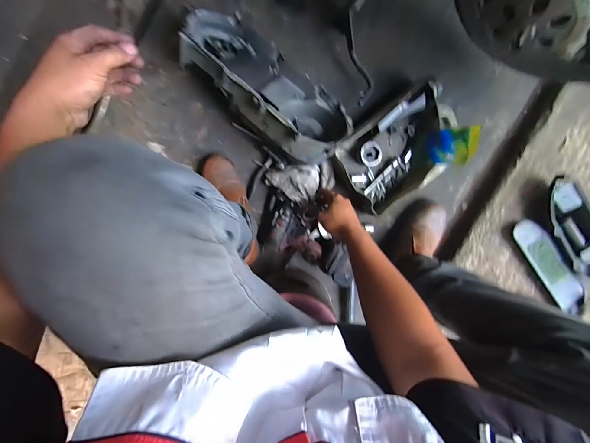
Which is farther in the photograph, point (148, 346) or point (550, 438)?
point (550, 438)

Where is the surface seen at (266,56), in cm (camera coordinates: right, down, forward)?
(-6.6, -38.4, 60.1)

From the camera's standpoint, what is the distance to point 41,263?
0.477 feet

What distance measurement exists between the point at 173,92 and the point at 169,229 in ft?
1.94

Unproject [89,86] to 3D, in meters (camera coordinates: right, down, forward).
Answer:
(-0.241, -0.158, 0.302)

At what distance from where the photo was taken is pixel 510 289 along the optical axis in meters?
0.82

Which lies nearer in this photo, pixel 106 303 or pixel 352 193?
pixel 106 303

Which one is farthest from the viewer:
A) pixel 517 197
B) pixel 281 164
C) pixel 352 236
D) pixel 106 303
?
pixel 517 197

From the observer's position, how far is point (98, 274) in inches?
6.02

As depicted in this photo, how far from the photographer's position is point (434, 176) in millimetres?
644

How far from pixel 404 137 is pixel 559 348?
54.1 cm

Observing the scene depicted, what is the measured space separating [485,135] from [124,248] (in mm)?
900

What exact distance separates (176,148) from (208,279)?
1.776 ft

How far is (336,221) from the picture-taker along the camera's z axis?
508 millimetres

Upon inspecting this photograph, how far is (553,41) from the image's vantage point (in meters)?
0.38

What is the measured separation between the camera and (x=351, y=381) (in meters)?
0.28

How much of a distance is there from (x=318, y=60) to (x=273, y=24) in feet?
0.44

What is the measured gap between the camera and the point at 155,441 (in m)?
0.16

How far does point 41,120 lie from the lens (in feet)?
0.92

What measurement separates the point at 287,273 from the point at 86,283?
0.55 meters

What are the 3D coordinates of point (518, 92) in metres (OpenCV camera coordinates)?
(0.620, -0.358, 0.716)

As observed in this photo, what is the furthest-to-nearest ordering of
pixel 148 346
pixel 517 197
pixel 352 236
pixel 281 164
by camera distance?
pixel 517 197 > pixel 281 164 > pixel 352 236 > pixel 148 346

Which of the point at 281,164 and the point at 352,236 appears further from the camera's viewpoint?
the point at 281,164
